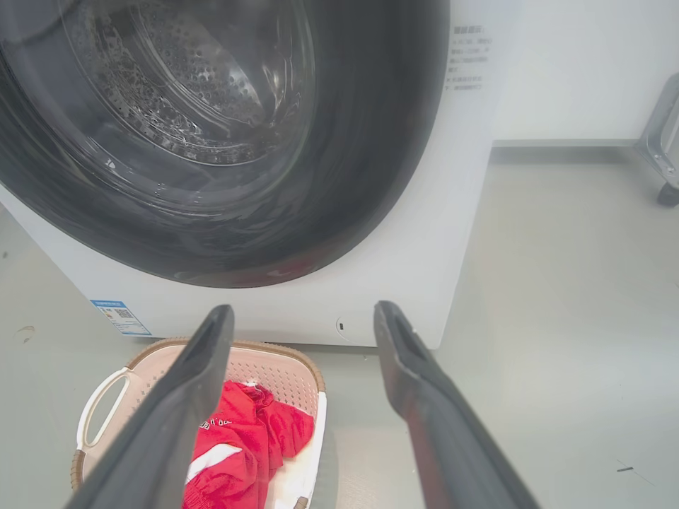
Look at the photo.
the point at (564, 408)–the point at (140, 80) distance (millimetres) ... 650
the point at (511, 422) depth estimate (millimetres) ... 476
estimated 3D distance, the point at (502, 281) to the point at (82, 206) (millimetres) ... 646
